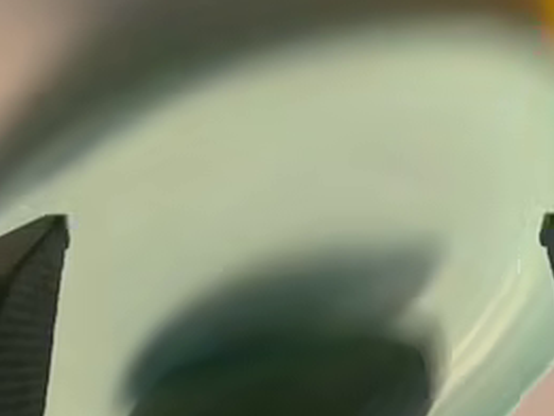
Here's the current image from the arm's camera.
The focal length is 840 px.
Q: At what distance from the camera does the spot at column 85, row 179 appear?
A: The camera is 166 millimeters from the spot at column 85, row 179.
Q: How far from the camera would you say the mint green plate seen at column 417, row 141 is?
A: Somewhere near 193 millimeters.
Q: Is the spot at column 32, row 281 nearer to the camera than the spot at column 313, row 109, or the other way round?
A: It looks like the spot at column 32, row 281 is nearer.
Q: Is the spot at column 489, row 327 out past 400 millimeters from the camera? (Y/N)
A: N.
